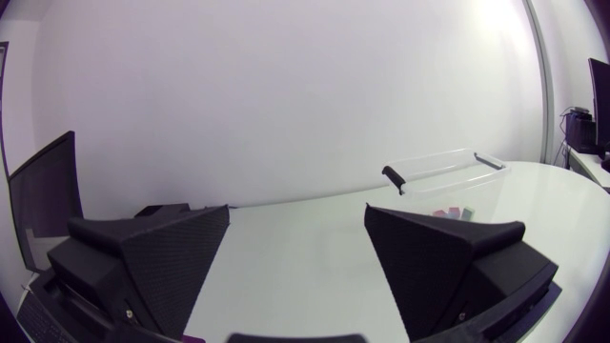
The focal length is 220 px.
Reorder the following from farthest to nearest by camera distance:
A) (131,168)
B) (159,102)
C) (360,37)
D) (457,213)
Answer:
(131,168) > (159,102) > (360,37) > (457,213)

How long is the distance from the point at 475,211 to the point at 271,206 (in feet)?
2.141

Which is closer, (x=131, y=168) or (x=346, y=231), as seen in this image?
(x=346, y=231)

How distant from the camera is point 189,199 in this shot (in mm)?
806

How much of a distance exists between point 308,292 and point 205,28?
33.57 inches

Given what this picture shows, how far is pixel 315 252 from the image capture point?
0.480 meters

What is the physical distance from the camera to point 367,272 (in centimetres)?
37.8

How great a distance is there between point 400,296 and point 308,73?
2.278ft

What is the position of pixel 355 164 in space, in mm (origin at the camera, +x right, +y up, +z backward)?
(212, -32, -755)

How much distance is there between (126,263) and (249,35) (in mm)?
756

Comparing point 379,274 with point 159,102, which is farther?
point 159,102

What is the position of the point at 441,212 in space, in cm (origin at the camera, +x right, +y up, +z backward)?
(27.4, -10.8, -32.9)

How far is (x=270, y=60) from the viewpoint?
2.191 feet

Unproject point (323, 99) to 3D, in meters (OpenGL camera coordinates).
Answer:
(0.092, 0.186, -0.700)

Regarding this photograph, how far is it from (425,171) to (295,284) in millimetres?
406

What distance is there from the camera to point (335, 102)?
2.300 feet

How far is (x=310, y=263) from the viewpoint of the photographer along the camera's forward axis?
444 millimetres

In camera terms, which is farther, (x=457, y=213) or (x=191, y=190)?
(x=191, y=190)

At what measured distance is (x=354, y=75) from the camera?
0.675 metres

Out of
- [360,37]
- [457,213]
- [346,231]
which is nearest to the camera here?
[457,213]

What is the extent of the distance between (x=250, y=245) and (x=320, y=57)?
0.619 m

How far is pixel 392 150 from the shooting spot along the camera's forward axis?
2.419ft

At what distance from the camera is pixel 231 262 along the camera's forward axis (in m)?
0.479
